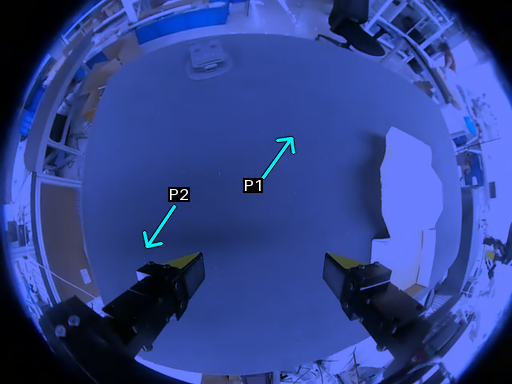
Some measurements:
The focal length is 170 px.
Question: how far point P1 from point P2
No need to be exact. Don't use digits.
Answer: twenty-six centimetres

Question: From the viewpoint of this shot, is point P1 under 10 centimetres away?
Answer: no

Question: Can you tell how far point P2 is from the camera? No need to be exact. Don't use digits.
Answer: nineteen centimetres

